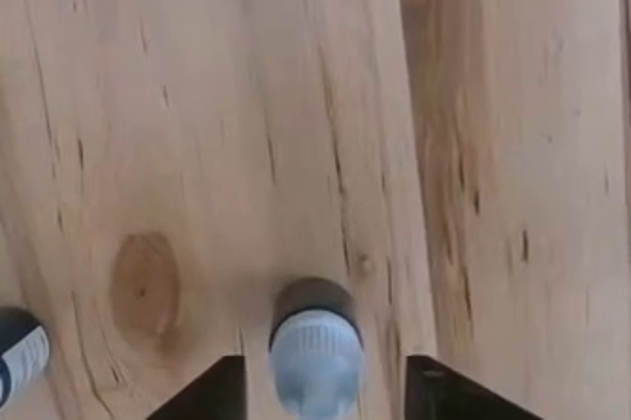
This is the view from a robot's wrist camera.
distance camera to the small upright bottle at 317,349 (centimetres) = 10
